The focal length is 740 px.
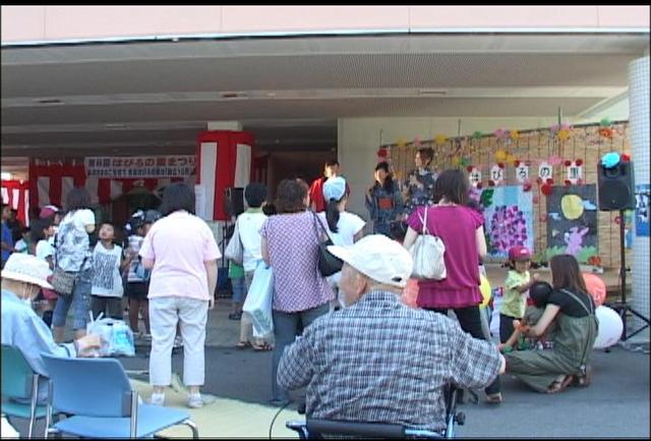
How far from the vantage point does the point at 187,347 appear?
469cm

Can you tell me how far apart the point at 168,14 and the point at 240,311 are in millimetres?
5745

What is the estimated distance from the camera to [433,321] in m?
2.29

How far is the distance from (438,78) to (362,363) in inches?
264

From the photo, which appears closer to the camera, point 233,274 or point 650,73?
point 650,73

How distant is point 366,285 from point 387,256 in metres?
0.12

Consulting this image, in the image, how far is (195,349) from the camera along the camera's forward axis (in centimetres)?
469

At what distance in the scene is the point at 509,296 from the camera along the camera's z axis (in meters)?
6.06

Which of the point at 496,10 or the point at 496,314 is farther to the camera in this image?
the point at 496,314

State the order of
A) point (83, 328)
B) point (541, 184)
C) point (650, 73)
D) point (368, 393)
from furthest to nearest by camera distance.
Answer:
point (541, 184)
point (83, 328)
point (368, 393)
point (650, 73)

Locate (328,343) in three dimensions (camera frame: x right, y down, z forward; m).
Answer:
(0.01, 0.38, 2.29)

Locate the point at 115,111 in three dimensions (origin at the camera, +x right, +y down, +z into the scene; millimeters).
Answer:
(-3225, -1671, 11352)

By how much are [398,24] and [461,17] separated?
6.77ft

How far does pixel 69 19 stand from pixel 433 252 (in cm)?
234

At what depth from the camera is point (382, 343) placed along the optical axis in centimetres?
224

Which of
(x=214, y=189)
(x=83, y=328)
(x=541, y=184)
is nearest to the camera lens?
(x=83, y=328)

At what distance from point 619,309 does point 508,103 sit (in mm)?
6574

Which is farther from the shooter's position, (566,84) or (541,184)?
(541,184)

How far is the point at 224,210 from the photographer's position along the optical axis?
479 inches

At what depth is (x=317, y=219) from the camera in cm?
468

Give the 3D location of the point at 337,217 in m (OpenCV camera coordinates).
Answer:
(0.09, -0.02, 5.49)

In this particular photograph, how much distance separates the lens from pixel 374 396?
7.25 feet

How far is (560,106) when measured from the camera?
9977 mm
